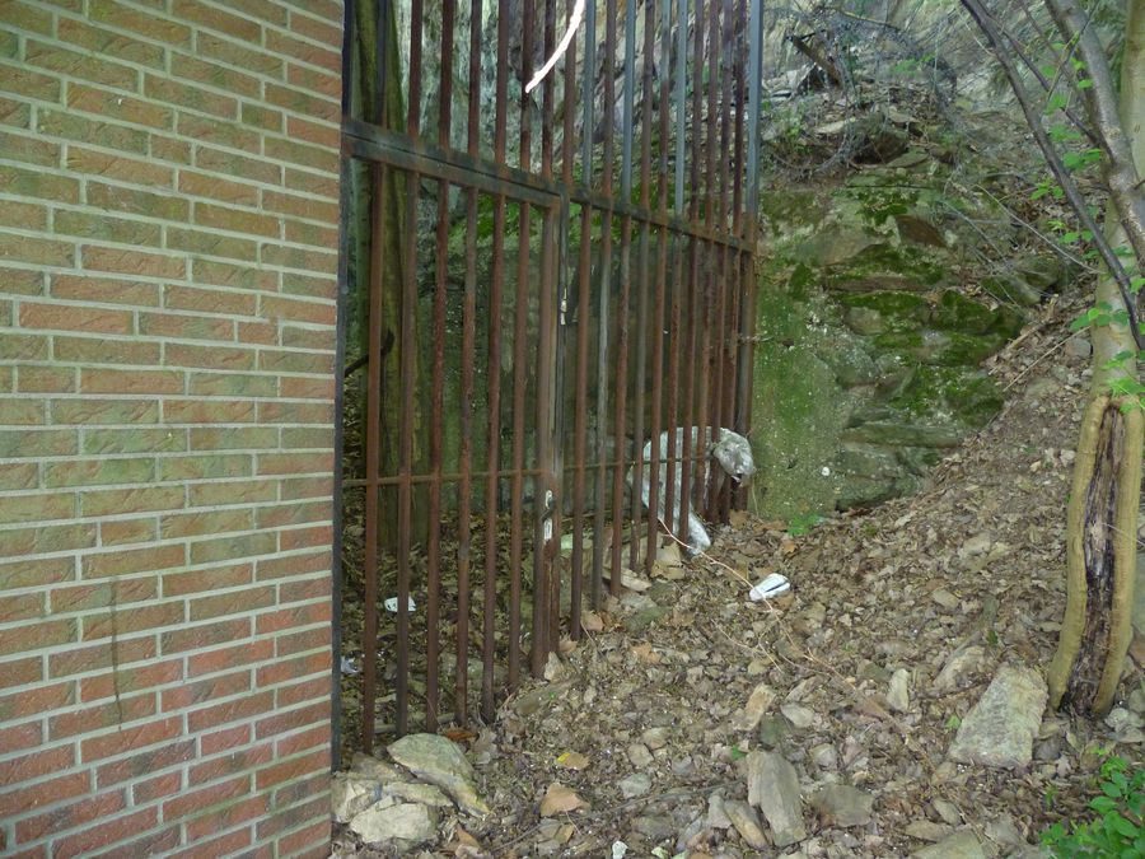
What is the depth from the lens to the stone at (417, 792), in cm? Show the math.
Edge pixels: (382, 788), (450, 800)
Real span across the line of sight ≈ 18.4 cm
Apparent span = √((450 − 382)² + (800 − 788)²) = 69 px
Focal length ≈ 920 px
Distance from the camera = focal length × real span ÷ apparent span = 920 × 18.4 ÷ 69 = 245.3 cm
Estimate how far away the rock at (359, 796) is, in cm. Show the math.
Edge pixels: (346, 773), (346, 824)
Real span across the line of sight ≈ 13.7 cm
Apparent span = 824 − 773 = 51 px
Distance from the camera = focal length × real span ÷ apparent span = 920 × 13.7 ÷ 51 = 247.1 cm
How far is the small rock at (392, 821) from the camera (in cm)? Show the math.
Edge pixels: (348, 826), (437, 824)
Real span across the line of sight ≈ 23.0 cm
Apparent span = √((437 − 348)² + (826 − 824)²) = 89 px
Distance from the camera = focal length × real span ÷ apparent span = 920 × 23.0 ÷ 89 = 237.8 cm
